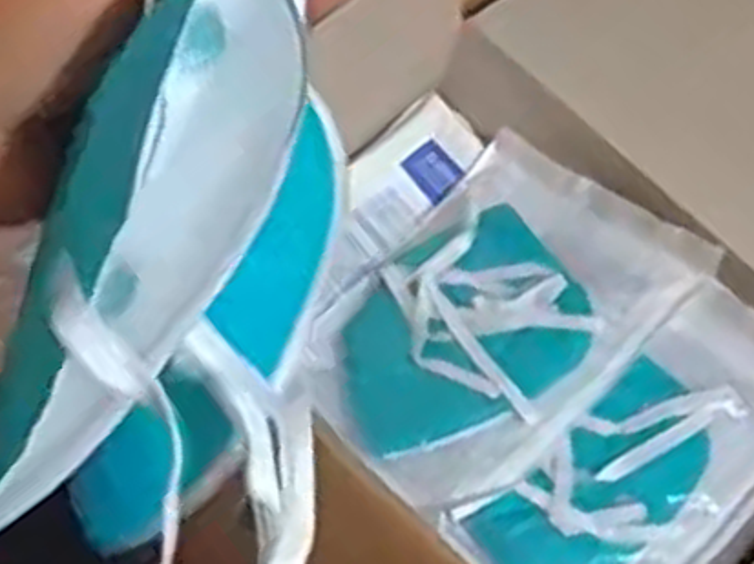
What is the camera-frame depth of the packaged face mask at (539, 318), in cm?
57.1
